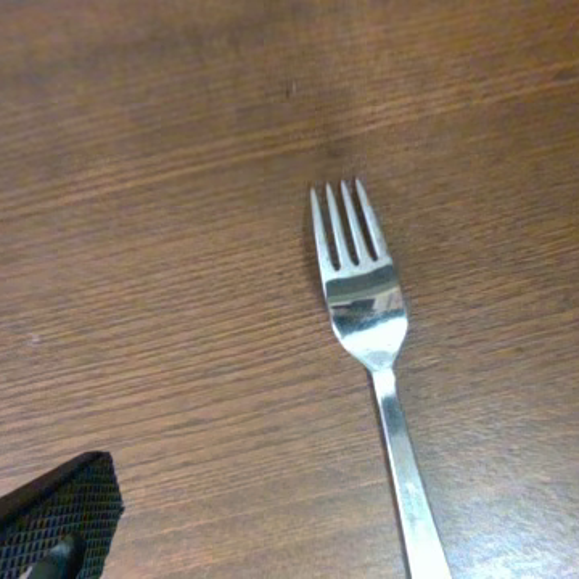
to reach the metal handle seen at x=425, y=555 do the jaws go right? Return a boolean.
true
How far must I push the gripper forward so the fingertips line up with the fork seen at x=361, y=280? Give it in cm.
8.9
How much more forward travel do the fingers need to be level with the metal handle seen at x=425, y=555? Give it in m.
0.063
